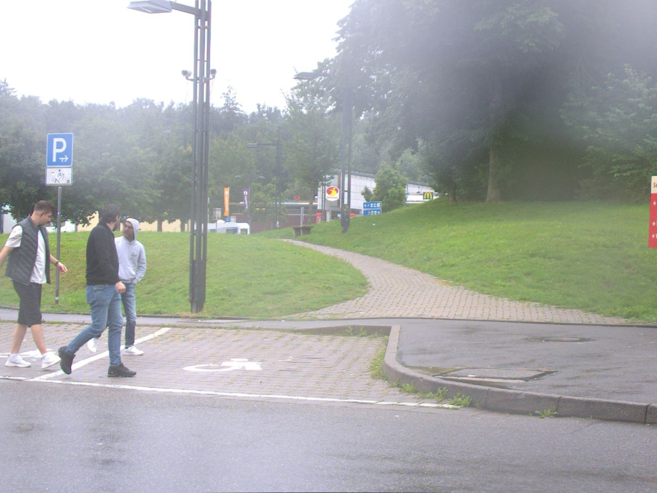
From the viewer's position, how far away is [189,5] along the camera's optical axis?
2249cm

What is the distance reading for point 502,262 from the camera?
96.2 ft

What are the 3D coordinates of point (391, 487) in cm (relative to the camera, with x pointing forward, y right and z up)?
(833, 37, -141)

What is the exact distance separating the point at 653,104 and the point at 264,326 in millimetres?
22896

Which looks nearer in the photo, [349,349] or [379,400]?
[379,400]

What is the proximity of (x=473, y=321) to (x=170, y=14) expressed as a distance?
22.7 feet

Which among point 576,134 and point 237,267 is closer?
point 237,267

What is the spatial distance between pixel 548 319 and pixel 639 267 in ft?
30.3

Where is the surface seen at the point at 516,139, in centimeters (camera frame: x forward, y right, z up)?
(4593, 613, 348)

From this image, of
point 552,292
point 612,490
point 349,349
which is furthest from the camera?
point 552,292

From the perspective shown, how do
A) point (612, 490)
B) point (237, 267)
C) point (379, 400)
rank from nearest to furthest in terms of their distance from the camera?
point (612, 490) < point (379, 400) < point (237, 267)

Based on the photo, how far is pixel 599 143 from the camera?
157 feet

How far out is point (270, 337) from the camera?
761 inches

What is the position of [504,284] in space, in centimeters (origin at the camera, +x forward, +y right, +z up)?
(2613, 327, -70)

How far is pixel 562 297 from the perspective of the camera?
23184 millimetres

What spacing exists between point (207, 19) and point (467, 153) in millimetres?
27884

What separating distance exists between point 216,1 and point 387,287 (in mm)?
6137

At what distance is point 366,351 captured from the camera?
17.3 m

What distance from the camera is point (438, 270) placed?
1212 inches

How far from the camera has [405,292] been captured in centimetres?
2502

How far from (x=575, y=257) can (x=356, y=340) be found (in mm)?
11225

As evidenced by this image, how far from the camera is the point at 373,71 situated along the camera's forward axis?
44.4 metres

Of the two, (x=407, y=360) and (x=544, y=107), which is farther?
(x=544, y=107)
